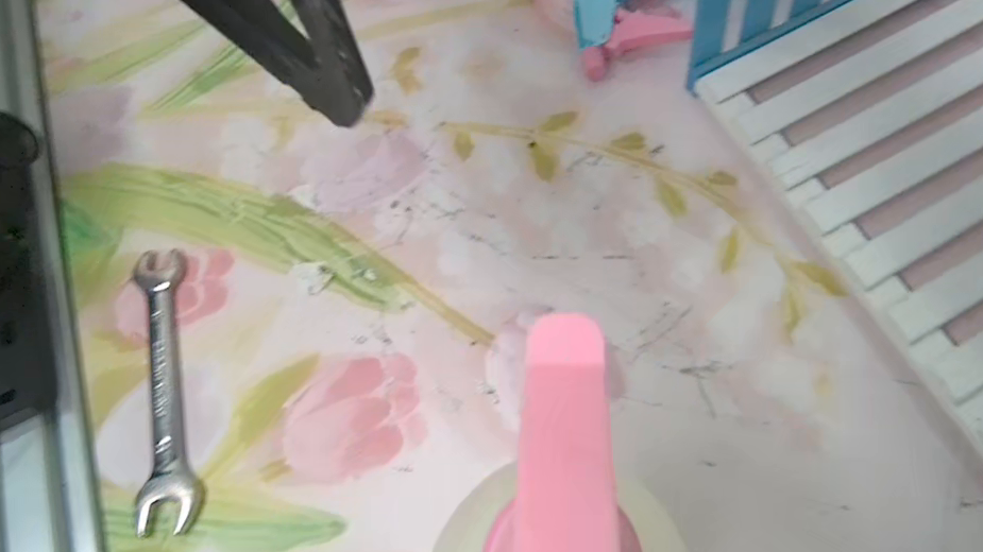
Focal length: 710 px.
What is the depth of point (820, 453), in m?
0.33
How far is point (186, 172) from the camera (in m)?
0.43
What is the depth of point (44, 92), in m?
0.48
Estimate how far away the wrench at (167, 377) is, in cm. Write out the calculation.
Actual size ≈ 13.0 cm
Edges: (166, 253), (169, 499)
Size in pixels = √((169 − 166)² + (499 − 253)²) = 246 px
Depth = focal length × actual size ÷ size in pixels = 710 × 13.0 ÷ 246 = 37.5 cm
